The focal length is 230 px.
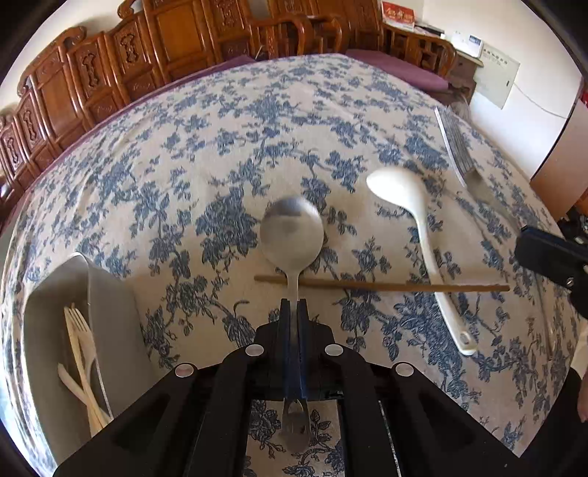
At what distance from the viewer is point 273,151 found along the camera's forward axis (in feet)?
0.695

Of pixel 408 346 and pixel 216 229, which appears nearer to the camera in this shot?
pixel 408 346

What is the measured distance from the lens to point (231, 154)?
8.38 inches

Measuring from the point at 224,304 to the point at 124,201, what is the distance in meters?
0.174

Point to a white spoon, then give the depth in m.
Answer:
[404, 206], 0.153 m

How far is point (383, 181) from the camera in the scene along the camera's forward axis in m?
0.162

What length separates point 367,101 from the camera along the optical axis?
0.893 feet

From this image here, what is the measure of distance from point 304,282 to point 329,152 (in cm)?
13.7

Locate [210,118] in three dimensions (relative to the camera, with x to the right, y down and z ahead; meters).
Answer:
(-0.116, -0.182, 0.260)

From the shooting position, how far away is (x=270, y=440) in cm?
9.8

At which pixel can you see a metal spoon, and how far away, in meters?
(292, 231), 0.158 meters

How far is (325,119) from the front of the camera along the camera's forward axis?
0.241 m

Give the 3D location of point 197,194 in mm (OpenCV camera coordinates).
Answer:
(-87, -50, 188)

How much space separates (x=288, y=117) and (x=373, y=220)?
0.173 metres

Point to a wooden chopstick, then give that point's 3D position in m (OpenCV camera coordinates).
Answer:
[382, 285], at (0.059, 0.024, 0.142)

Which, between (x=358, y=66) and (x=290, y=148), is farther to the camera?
(x=358, y=66)

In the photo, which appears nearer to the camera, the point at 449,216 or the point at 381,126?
the point at 449,216

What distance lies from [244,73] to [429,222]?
0.451 meters

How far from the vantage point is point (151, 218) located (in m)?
0.178

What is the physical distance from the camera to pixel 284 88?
29.8 centimetres

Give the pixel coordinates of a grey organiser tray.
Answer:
[55,294]
